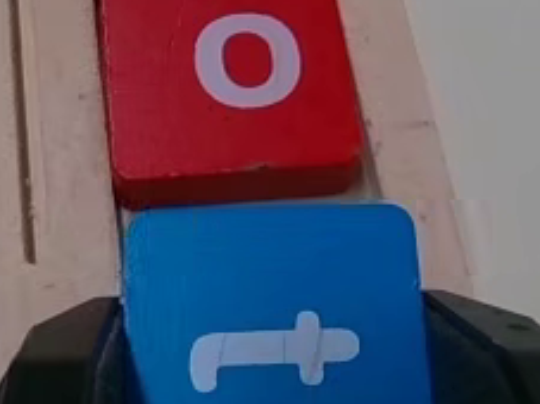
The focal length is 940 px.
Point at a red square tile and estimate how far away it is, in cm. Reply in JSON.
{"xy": [227, 72], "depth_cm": 11.5}
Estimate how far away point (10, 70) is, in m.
0.123
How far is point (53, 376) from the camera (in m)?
0.078
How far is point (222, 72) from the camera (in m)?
0.115
